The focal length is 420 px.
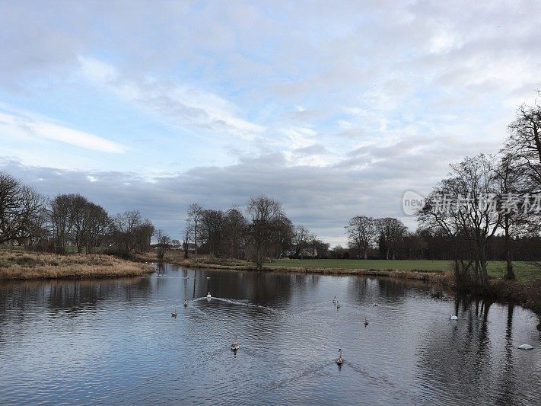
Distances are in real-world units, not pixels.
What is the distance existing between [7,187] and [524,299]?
54.0 metres

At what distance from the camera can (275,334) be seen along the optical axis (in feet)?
62.9

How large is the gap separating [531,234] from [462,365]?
35.7 feet

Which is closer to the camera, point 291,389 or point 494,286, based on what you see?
point 291,389

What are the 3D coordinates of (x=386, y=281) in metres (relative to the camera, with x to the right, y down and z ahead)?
(14.56, 9.88, 53.53)

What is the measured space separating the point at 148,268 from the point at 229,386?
1995 inches

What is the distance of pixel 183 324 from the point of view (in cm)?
2067

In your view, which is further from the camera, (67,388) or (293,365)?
(293,365)

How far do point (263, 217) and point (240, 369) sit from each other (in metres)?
66.3

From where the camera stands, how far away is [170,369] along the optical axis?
1346cm

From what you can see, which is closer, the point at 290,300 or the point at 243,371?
the point at 243,371

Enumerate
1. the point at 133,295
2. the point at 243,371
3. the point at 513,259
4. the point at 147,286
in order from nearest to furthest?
the point at 243,371 < the point at 133,295 < the point at 147,286 < the point at 513,259

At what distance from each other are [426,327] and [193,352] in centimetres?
1308

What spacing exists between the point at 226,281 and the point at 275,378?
116 ft

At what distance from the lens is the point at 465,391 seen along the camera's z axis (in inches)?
487

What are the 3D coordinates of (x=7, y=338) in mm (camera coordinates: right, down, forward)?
(-10197, 5247, 16339)

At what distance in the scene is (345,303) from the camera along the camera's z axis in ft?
101

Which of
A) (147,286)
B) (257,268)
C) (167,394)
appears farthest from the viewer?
(257,268)

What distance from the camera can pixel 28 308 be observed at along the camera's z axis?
23142mm

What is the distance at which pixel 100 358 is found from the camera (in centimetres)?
1439

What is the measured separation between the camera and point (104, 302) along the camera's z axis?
27.0 meters

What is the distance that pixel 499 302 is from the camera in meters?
33.1

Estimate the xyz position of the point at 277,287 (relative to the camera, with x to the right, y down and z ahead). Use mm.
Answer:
(679, 8427, 42287)
